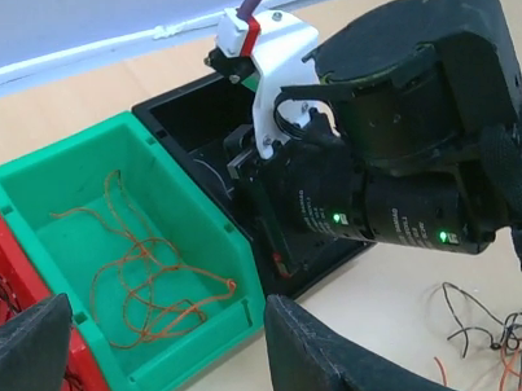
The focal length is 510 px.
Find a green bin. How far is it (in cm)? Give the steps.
Position in the image: (60, 178)
Edges: (68, 138), (208, 364)
Span in the image = √((208 − 68)² + (364 − 138)²) = 266 px
True span ≈ 18.3 cm
Depth = focal length × true span ÷ span in the image = 510 × 18.3 ÷ 266 = 35.1 cm
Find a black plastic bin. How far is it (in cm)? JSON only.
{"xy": [196, 115], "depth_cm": 41.0}
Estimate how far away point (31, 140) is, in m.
0.450
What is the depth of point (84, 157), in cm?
36.8
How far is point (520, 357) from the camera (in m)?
0.396
